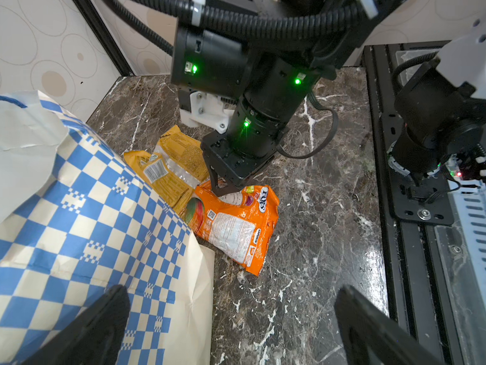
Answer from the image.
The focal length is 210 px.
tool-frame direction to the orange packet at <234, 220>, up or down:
down
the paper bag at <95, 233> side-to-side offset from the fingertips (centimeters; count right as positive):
-9.1
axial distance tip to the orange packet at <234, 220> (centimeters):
19.0
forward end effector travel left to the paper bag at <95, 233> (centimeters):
4.6
